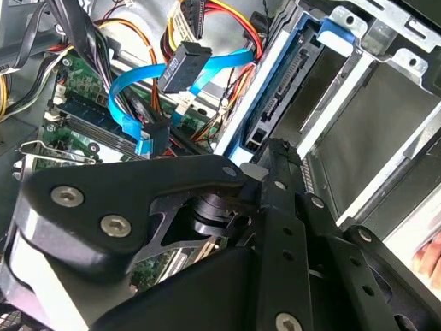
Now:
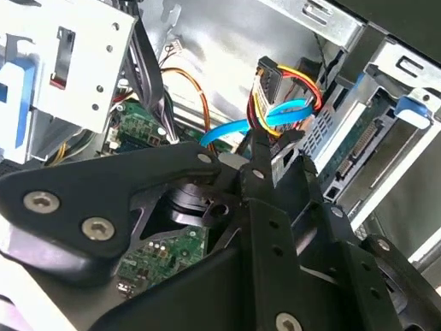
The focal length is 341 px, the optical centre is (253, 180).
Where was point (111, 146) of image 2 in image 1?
[55, 102]
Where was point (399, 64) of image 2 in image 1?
out of view
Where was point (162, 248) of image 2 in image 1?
hidden
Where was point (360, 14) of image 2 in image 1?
out of view
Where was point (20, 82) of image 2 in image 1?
out of view
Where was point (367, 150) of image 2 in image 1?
[292, 85]
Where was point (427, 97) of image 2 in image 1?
[351, 19]
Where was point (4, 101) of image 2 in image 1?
out of view
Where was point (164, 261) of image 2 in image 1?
hidden
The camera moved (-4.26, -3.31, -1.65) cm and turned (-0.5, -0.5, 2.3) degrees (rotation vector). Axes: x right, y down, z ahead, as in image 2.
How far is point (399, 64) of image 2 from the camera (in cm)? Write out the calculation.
In image 1: out of view, so can't triangulate
Depth by eye ≈ 14.4 cm
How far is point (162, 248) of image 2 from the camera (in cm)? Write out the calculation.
In image 1: hidden, so can't triangulate
Depth by eye ≈ 40.1 cm
